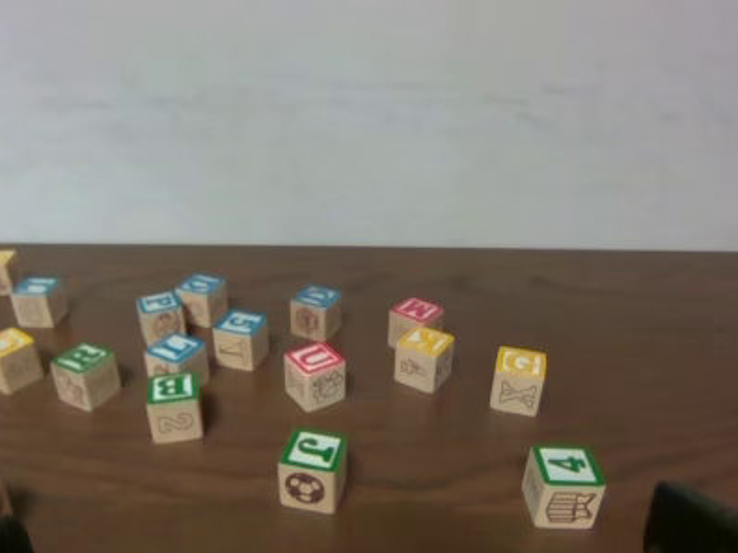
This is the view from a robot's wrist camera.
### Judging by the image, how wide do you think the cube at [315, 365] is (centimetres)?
3.9

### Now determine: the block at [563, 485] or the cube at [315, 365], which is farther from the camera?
cube

